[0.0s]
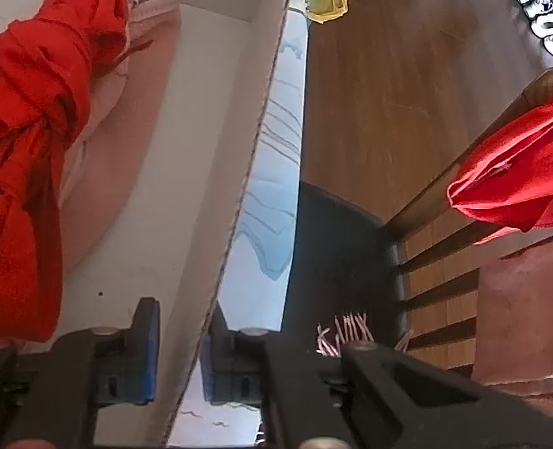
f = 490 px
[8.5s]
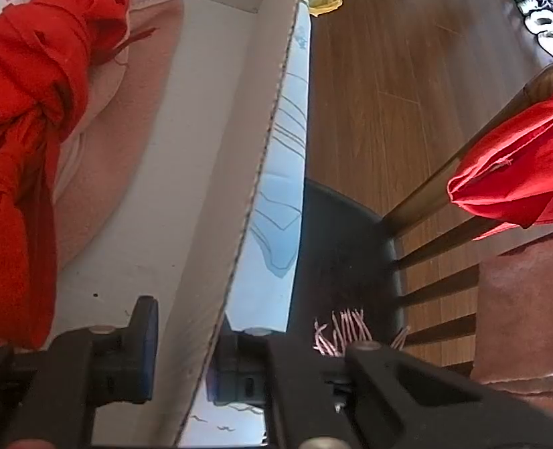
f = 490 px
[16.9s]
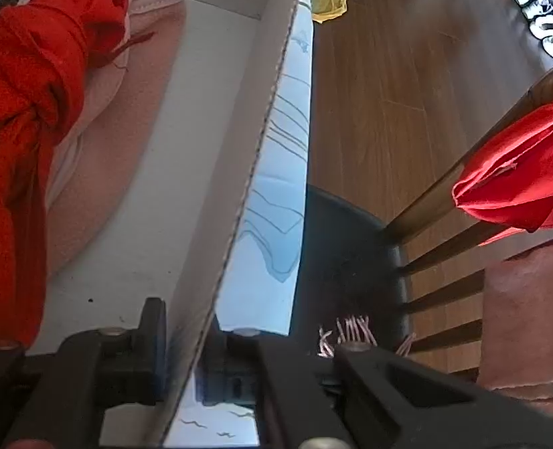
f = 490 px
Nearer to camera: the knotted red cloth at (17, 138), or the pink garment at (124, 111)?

the knotted red cloth

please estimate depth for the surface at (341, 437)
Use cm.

6.3 cm

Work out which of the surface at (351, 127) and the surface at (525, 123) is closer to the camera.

the surface at (525, 123)

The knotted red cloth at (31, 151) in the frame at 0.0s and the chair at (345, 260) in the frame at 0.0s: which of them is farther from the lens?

the chair

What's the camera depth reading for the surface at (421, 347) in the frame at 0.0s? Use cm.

62.8 cm

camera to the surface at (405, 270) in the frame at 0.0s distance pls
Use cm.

67.7 cm

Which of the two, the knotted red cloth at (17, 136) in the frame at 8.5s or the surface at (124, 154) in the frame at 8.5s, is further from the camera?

the surface at (124, 154) in the frame at 8.5s

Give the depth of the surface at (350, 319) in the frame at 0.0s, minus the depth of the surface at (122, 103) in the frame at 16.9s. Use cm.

40.6 cm

